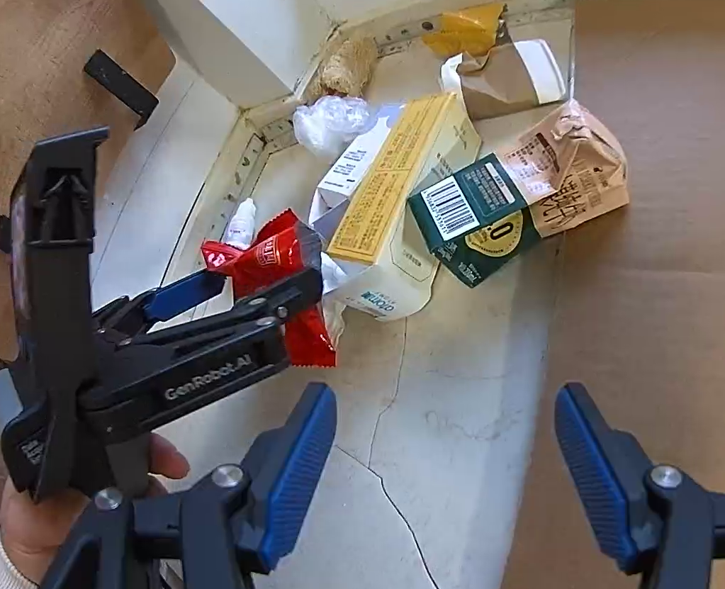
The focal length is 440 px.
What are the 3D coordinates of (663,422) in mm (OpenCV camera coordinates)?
(124, 57, 146)

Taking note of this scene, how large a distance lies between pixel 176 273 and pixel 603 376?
363 millimetres

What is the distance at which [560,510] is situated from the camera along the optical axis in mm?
159

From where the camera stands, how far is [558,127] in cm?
17.5

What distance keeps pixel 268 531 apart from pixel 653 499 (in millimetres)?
73

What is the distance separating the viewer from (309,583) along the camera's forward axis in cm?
22.8

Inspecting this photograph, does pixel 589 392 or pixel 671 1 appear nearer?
pixel 589 392

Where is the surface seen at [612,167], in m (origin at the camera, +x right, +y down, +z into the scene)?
(0.112, -0.058, 0.167)

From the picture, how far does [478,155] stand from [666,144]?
12.5cm

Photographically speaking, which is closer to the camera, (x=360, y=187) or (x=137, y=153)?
(x=360, y=187)

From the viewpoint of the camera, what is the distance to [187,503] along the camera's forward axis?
0.073 m

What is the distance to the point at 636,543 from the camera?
0.182 feet

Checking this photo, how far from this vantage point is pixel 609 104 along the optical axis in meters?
0.213

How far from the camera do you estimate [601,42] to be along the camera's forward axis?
0.230 meters

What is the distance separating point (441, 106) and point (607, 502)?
0.711 ft

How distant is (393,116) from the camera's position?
11.05 inches

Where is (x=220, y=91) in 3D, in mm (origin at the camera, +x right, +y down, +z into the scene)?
(-159, -208, 406)

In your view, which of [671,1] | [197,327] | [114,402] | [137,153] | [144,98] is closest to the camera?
[114,402]

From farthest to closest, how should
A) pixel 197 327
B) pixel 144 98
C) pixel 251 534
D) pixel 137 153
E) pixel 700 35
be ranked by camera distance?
1. pixel 137 153
2. pixel 144 98
3. pixel 700 35
4. pixel 197 327
5. pixel 251 534

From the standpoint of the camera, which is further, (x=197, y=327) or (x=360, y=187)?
(x=360, y=187)

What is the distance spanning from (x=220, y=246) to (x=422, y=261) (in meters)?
0.121

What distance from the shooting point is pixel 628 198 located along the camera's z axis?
182mm

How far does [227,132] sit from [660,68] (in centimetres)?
40.3
